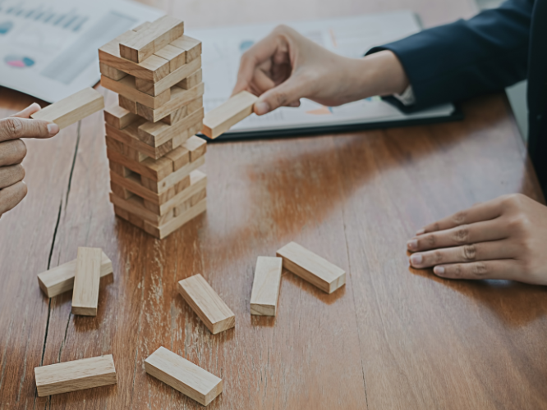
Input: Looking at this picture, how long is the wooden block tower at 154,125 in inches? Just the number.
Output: 7.6
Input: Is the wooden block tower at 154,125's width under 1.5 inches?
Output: Nope.
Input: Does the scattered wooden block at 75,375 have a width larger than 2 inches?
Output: Nope.
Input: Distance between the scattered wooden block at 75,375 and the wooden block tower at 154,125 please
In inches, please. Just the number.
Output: 9.0
